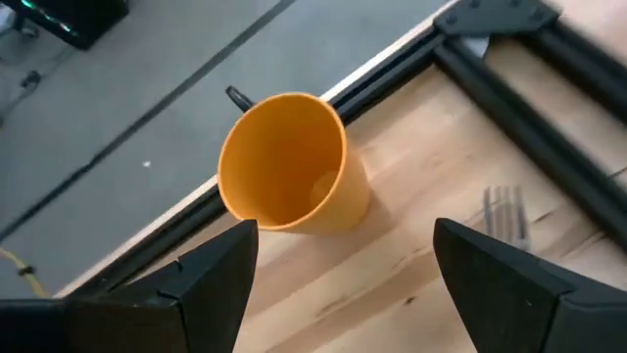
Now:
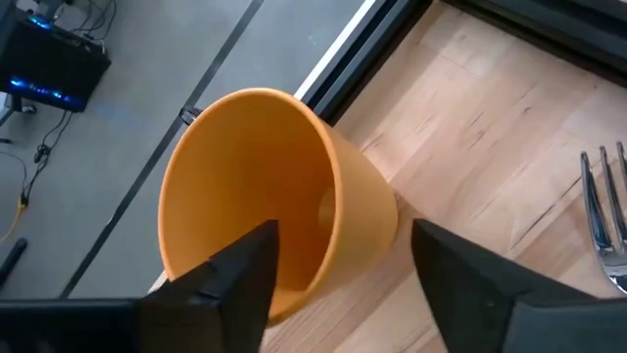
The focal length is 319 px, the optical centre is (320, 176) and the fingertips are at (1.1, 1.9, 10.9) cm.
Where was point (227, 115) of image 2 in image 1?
[280, 109]
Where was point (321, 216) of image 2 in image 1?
[314, 192]
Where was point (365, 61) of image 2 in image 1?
[373, 93]
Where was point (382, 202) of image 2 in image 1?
[361, 193]
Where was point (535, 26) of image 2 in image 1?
[486, 103]
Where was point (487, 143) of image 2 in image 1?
[439, 171]
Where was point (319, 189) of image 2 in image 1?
[318, 172]
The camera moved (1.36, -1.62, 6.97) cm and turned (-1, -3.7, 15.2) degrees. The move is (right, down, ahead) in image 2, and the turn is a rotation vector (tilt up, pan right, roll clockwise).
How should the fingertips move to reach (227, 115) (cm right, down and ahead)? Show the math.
Same point in image 1: (280, 109)
Lens distortion: small
With the camera's turn undone = (280, 109) rotated by (1, 3.7, -15.2) degrees = (284, 114)
Shift in x = 284 − 227 = 57 px
Pixels from centre = 284 − 320 = -36 px
Depth = (focal length × move right − pixels from centre × move ahead) ÷ shift = (319 × 1.36 − (-36) × 6.97) ÷ 57 = (433.84 − (-250.92)) ÷ 57 = 684.76 ÷ 57 = 12.0 cm
Right of the camera = (x − centre x) × depth ÷ focal length = (227 − 320) × 12.0 ÷ 319 = -3.5 cm
Down from the camera = (y − centre y) × depth ÷ focal length = (115 − 176) × 12.0 ÷ 319 = -2.3 cm
Offset = (right, down, depth) − fingertips = (-3.5, -2.3, 12.0) − (1.1, 1.9, 10.9) = (-4.6, -4.2, 1.1) cm
Is that point where the fingertips would close? no
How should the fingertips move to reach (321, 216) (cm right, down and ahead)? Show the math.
Same point in image 1: (314, 192)
Lens distortion: small
With the camera's turn undone = (314, 192) rotated by (1, 3.7, -15.2) degrees = (338, 185)
Shift in y = 185 − 216 = -31 px
Pixels from centre = 185 − 176 = 9 px
Depth = (focal length × move down − pixels from centre × move ahead) ÷ shift = (319 × (-1.62) − 9 × 6.97) ÷ (-31) = (-516.78 − 62.73) ÷ (-31) = -579.51 ÷ (-31) = 18.7 cm
Right of the camera = (x − centre x) × depth ÷ focal length = (321 − 320) × 18.7 ÷ 319 = 0.1 cm
Down from the camera = (y − centre y) × depth ÷ focal length = (216 − 176) × 18.7 ÷ 319 = 2.3 cm
Offset = (right, down, depth) − fingertips = (0.1, 2.3, 18.7) − (1.1, 1.9, 10.9) = (-1.0, 0.4, 7.8) cm
Is that point where the fingertips would close? no
